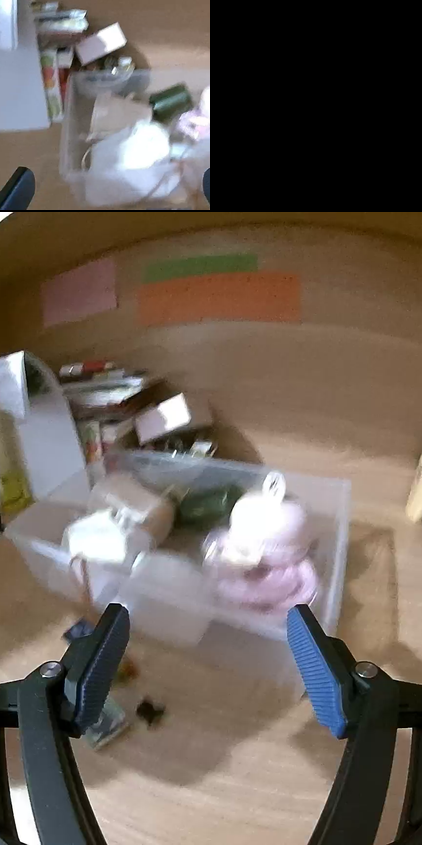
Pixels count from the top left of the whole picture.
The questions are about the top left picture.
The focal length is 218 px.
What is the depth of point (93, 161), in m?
0.212
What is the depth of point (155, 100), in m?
0.291
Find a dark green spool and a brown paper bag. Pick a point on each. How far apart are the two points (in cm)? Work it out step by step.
Dark green spool: pixel (171, 99), depth ≈ 28.6 cm
Brown paper bag: pixel (116, 109), depth ≈ 24.2 cm
Difference across the image ≈ 7.4 cm
Depth difference = 28.6 - 24.2 = 4.4 cm
Total distance = √(difference across the image² + depth difference²) = √(7.4² + 4.4²) = 8.6 cm
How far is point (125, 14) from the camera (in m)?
0.356
